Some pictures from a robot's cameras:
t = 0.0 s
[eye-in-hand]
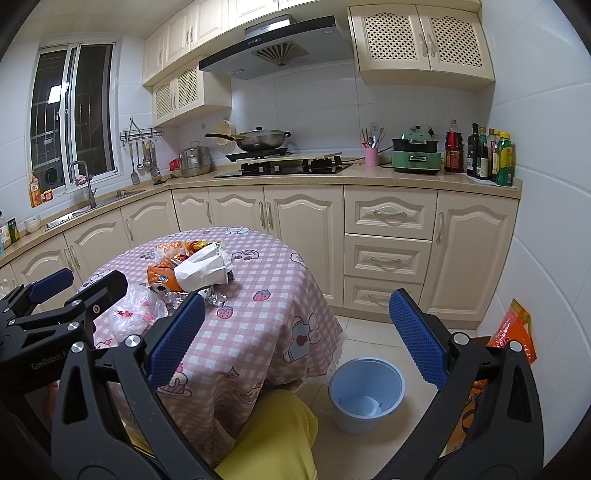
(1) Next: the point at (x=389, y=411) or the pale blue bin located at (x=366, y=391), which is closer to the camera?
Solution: The point at (x=389, y=411)
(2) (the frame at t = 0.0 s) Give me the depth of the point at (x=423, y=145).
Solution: 841 mm
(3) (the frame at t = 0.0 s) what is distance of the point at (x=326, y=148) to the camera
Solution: 1481 mm
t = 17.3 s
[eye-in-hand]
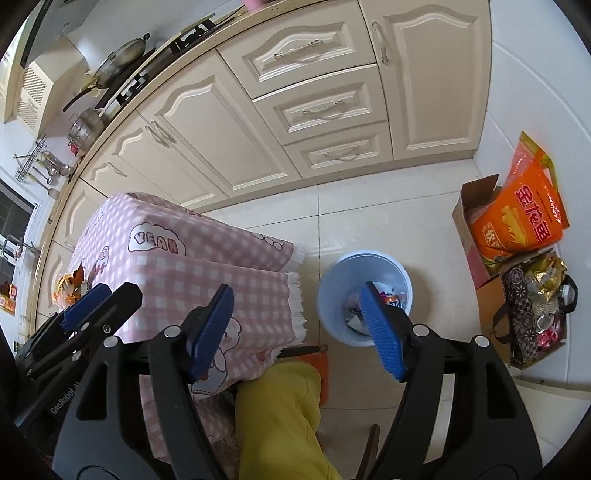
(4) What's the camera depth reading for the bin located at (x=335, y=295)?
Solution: 666 mm
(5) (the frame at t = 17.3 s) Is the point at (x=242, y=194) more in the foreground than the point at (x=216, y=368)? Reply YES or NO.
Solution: NO
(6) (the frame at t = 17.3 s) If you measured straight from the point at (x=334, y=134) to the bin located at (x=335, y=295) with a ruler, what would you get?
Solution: 552 mm
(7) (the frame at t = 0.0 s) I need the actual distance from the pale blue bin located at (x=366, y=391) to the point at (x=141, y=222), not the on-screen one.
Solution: 1566 mm
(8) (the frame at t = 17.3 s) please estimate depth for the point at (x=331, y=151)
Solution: 855 mm
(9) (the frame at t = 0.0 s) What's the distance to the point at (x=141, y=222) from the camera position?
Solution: 1247 mm
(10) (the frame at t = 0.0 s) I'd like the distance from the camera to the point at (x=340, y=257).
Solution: 1085 mm
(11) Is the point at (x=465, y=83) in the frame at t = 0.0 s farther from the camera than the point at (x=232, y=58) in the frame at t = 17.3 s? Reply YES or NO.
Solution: YES
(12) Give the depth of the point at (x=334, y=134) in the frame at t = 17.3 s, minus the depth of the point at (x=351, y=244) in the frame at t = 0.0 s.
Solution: -266 mm
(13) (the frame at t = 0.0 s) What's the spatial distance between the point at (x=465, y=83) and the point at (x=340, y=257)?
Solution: 1233 mm
